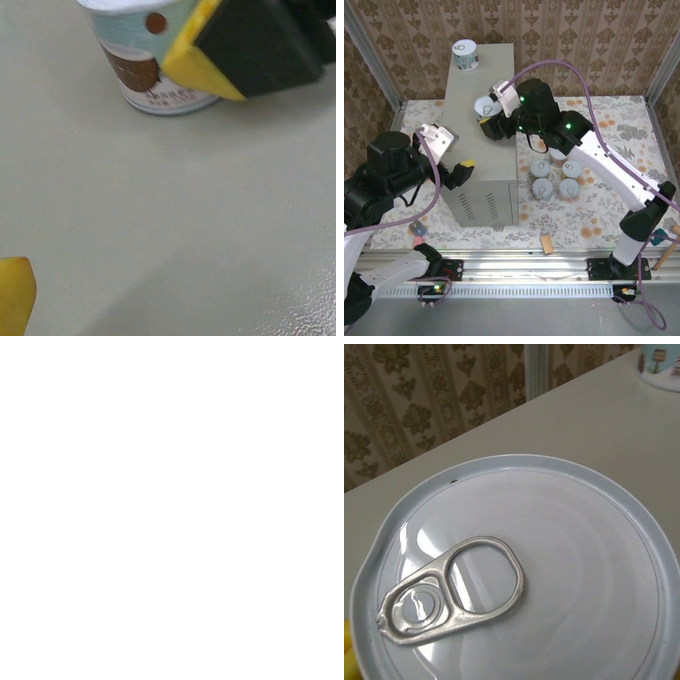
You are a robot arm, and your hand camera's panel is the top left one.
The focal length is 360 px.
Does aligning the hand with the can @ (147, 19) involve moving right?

nope

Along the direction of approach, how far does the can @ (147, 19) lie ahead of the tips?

About 89 mm along the axis.

